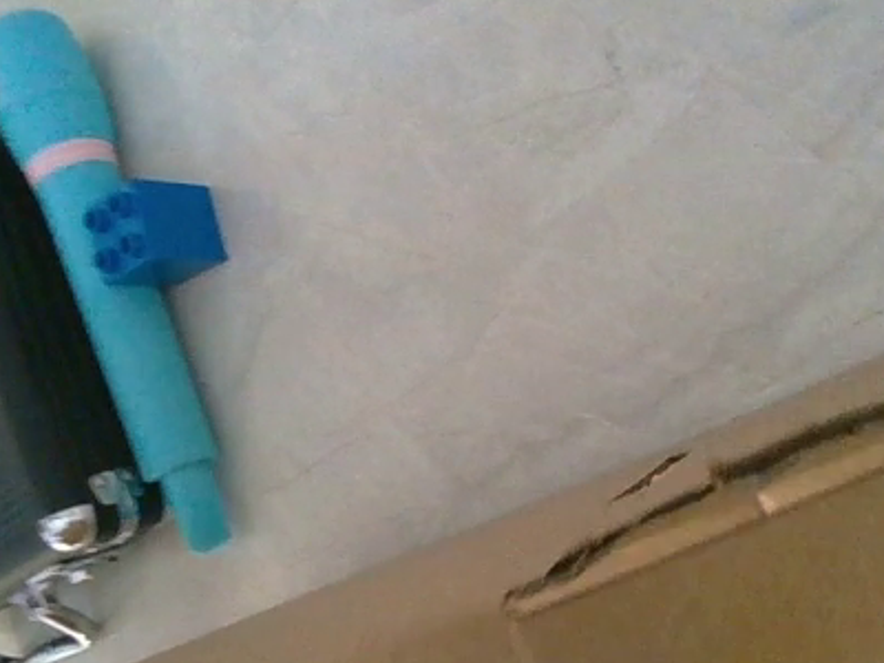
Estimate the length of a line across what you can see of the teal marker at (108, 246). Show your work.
True size ≈ 23.3 cm
Edges: (11, 13), (229, 537)
Size in pixels = √((229 - 11)² + (537 - 13)²) = 568 px
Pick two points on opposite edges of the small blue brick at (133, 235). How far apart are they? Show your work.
True size ≈ 5.0 cm
Edges: (88, 244), (216, 220)
Size in pixels = √((216 - 88)² + (244 - 220)²) = 130 px
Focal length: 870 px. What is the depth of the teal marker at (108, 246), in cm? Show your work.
Distance from the camera = focal length · true size / size in pixels = 870 · 23.3 / 568 = 35.7 cm
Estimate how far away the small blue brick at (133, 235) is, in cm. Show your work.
Distance from the camera = focal length · true size / size in pixels = 870 · 5.0 / 130 = 33.5 cm
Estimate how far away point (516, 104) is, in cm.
27.0
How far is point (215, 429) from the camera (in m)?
0.37
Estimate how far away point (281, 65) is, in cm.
32.2
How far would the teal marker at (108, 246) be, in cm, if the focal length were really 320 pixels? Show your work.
Distance from the camera = focal length · true size / size in pixels = 320 · 23.3 / 568 = 13.1 cm
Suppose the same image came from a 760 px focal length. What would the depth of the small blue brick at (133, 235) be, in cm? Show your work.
Distance from the camera = focal length · true size / size in pixels = 760 · 5.0 / 130 = 29.2 cm
